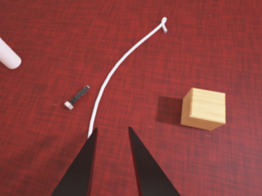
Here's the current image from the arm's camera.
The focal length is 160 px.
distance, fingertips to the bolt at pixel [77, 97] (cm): 7.4
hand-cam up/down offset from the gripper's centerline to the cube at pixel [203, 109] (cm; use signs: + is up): +0.7
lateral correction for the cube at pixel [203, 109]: right
